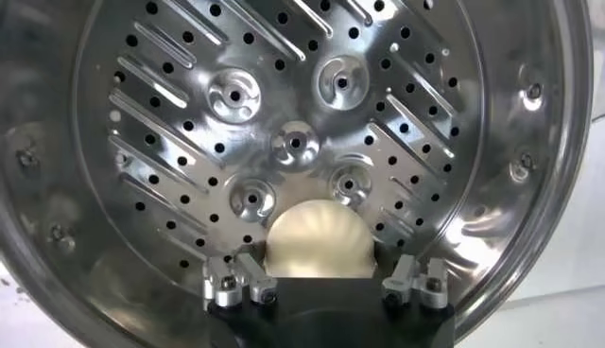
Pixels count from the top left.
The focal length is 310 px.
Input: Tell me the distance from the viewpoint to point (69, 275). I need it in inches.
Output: 6.5 inches
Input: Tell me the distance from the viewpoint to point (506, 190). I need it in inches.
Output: 8.0 inches
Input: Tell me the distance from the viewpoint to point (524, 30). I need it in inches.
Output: 6.7 inches
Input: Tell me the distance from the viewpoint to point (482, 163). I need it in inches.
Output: 8.9 inches
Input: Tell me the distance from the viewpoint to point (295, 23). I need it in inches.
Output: 7.6 inches
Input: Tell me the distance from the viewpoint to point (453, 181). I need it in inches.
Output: 9.3 inches
